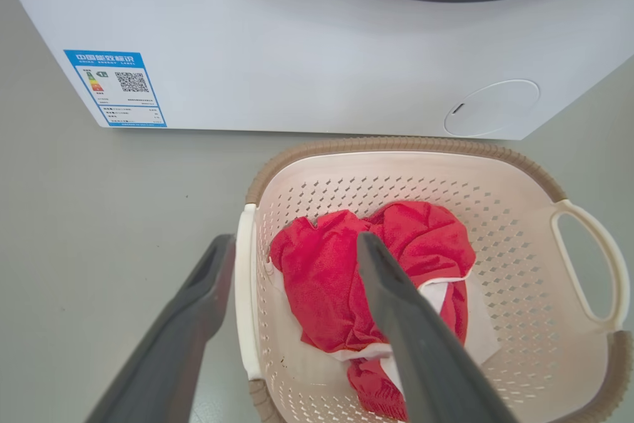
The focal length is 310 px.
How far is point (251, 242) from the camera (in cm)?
21.8
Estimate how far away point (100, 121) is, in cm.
37.0
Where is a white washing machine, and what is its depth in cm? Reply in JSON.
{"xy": [303, 62], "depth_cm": 29.7}
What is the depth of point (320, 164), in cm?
27.5
